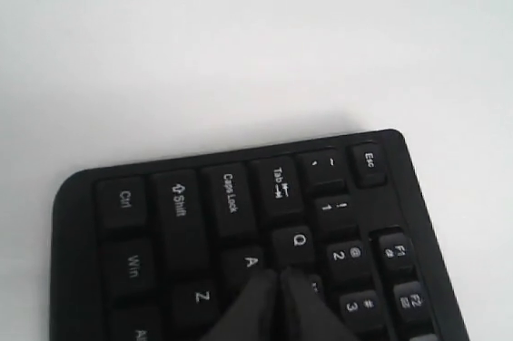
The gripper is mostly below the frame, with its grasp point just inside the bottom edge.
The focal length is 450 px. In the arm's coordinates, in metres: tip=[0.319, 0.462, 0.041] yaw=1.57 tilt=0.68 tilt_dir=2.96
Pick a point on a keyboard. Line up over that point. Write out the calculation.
Keyboard: pixel (160, 240)
Where the gripper would land: (252, 330)
Offset right in the image ≈ -0.036 m
Offset up in the image ≈ 0.030 m
Image right, in the arm's axes = (cos(yaw), sin(yaw)) = (cos(1.57), sin(1.57)) = (0.001, 1.000)
Image up, in the arm's axes = (-sin(yaw), cos(yaw)) = (-1.000, 0.001)
Move = offset right × image right + offset up × image up = -0.036 × (0.001, 1.000) + 0.030 × (-1.000, 0.001) = (-0.030, -0.036) m
Goal = tip + move = (0.319, 0.462) + (-0.030, -0.036) = (0.289, 0.426) m
Distance to move = √((-0.030)² + (-0.036)²) = 0.047 m
Lined up before moving (within 0.02 m)? 0.047 ≥ 0.02, so no
